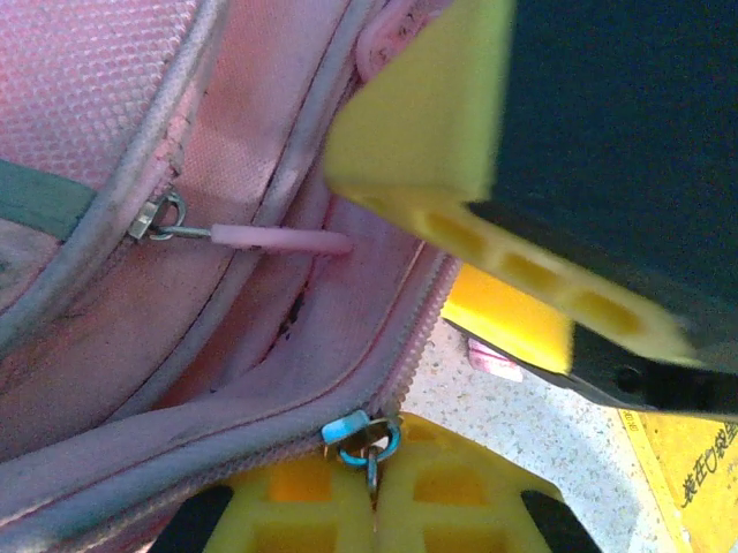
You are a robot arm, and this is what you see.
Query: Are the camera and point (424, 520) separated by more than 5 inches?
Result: nope
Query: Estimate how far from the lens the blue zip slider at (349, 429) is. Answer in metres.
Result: 0.07 metres
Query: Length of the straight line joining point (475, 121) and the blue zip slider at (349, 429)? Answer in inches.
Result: 2 inches
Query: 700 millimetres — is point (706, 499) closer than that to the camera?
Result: yep
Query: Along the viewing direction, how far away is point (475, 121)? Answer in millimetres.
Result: 49 millimetres
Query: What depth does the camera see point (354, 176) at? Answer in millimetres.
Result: 65 millimetres
